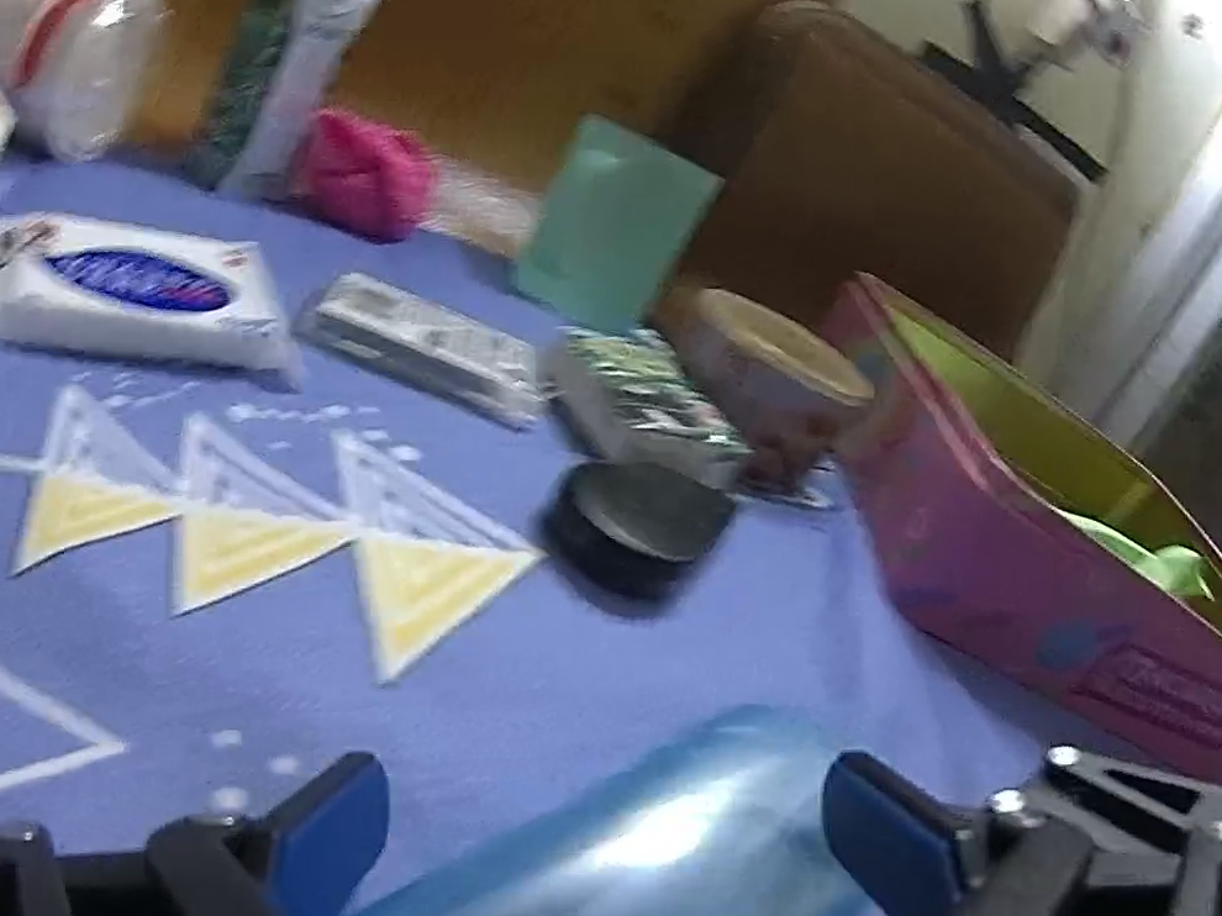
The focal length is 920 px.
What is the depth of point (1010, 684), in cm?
35.2
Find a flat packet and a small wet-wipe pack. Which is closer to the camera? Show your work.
Flat packet: pixel (425, 343), depth ≈ 30.2 cm
Small wet-wipe pack: pixel (128, 294), depth ≈ 22.8 cm
Depths: 22.8 < 30.2
Closer to the camera: small wet-wipe pack
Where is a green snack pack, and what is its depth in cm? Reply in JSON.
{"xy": [647, 405], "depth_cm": 32.3}
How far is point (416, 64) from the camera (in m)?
0.462
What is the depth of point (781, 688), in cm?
26.3
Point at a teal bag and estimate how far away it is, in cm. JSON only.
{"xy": [616, 226], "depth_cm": 43.6}
